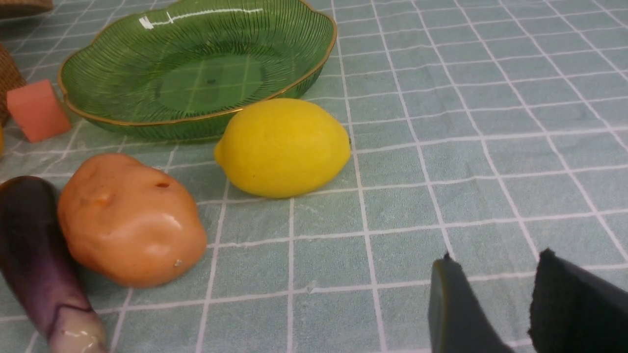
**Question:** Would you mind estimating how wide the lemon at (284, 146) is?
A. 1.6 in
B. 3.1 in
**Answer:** B

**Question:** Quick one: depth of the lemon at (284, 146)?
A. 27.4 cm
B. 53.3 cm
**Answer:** A

